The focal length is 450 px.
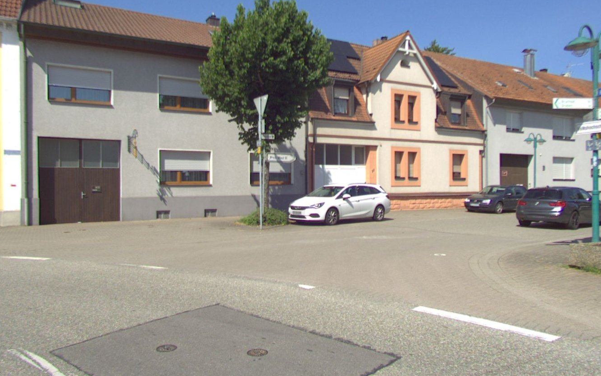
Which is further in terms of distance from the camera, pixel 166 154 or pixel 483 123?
pixel 483 123

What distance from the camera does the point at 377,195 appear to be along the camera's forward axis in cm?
1768

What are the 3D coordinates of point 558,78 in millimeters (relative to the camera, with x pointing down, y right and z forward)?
(-8954, 21700, 38961)

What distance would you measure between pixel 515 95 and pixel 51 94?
85.7ft

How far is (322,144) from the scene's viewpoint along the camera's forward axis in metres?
22.6

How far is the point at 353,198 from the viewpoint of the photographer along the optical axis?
54.7 ft

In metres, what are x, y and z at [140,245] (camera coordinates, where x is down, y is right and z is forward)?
(1.39, -3.99, 11.04)

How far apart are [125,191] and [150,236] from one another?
5.51m

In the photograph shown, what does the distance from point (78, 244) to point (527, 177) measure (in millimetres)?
28534

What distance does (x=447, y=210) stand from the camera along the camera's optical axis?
24079 mm

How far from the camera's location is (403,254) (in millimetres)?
8873

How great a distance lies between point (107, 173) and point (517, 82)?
28.6 meters

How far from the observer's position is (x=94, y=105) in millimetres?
16878

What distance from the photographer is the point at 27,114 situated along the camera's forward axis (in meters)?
15.7

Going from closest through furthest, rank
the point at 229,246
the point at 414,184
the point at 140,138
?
the point at 229,246 < the point at 140,138 < the point at 414,184

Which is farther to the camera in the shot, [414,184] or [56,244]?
[414,184]

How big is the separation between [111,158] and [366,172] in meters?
12.7

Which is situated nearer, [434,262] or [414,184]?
[434,262]

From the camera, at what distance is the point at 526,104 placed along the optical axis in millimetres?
30116

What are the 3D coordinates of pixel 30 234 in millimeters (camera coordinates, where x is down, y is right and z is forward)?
(1376, -8299, 13438)

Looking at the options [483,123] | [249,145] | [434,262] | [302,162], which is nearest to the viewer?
[434,262]

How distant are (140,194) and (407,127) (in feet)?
47.9

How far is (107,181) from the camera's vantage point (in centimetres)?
1744
